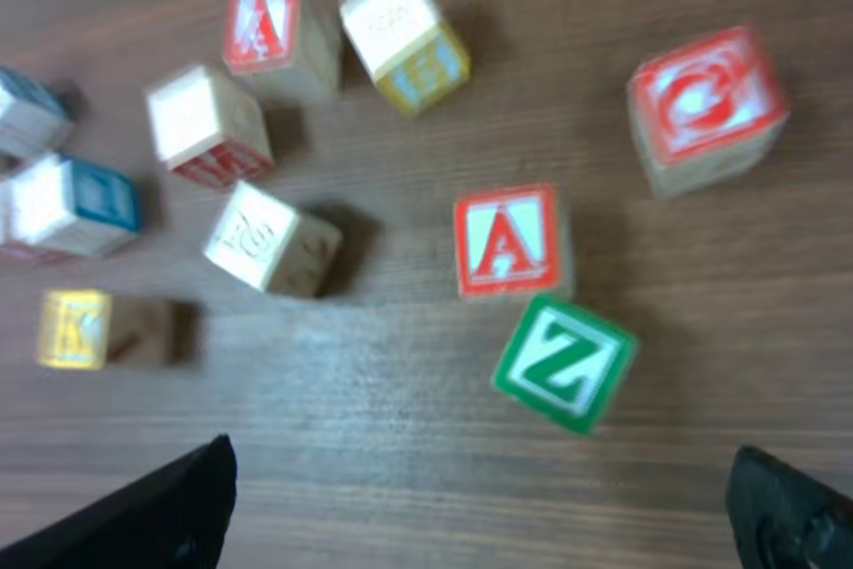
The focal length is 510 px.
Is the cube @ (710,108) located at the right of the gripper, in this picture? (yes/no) Yes
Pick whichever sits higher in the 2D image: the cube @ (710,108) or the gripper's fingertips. The cube @ (710,108)
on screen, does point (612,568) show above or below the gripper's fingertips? Below
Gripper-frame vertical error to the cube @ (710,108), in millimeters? 57 mm up
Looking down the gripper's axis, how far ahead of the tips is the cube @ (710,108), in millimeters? Around 76 mm
